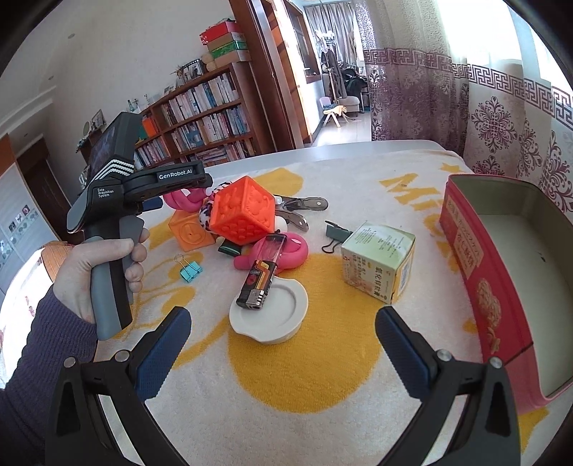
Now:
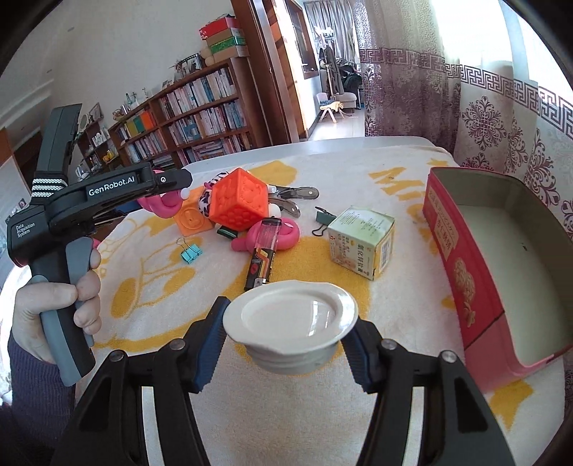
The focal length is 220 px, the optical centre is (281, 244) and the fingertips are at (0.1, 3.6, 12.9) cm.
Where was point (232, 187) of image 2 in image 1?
[237, 196]
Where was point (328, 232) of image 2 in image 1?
[342, 252]
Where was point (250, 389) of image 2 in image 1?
[255, 426]
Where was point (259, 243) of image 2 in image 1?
[261, 257]
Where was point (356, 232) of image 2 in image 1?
[374, 253]
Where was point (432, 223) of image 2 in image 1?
[451, 236]
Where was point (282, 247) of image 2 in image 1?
[288, 266]
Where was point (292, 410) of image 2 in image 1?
[301, 449]
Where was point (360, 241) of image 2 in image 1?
[379, 264]
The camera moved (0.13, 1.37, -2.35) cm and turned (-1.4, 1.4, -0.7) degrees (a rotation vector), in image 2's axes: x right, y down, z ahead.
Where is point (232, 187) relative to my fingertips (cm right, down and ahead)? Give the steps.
In image 1: (237, 196)
Lens distortion: small
Without the rotation = (237, 196) rotated by (1.4, -1.4, 0.7) degrees = (232, 189)
Disparity in y = 189 − 187 = 2 px, too small to triangulate
Depth by eye ≈ 24.7 cm
Right of the camera ≈ -5.7 cm
Down from the camera ≈ -6.7 cm
Offset = (right, down, depth) − fingertips = (-5.7, -6.7, 24.7) − (0.1, 3.6, 12.9) = (-5.8, -10.3, 11.8) cm
Between the fingers? no
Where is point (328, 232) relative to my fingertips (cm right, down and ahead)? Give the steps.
In image 1: (342, 252)
Lens distortion: small
Without the rotation = (342, 252) rotated by (1.4, -1.4, 0.7) degrees = (336, 247)
Disparity in y = 247 − 232 = 15 px
Pixels from centre = 247 − 244 = 3 px
Depth = (focal length × move down − pixels from centre × move ahead) ÷ disparity = (220 × 1.37 − 3 × (-2.35)) ÷ 15 = (301.4 − (-7.05)) ÷ 15 = 308.45 ÷ 15 = 20.6 cm
Right of the camera = (x − centre x) × depth ÷ focal length = (328 − 281) × 20.6 ÷ 220 = 4.4 cm
Down from the camera = (y − centre y) × depth ÷ focal length = (232 − 244) × 20.6 ÷ 220 = -1.1 cm
Offset = (right, down, depth) − fingertips = (4.4, -1.1, 20.6) − (0.1, 3.6, 12.9) = (4.3, -4.7, 7.7) cm
Between the fingers? no
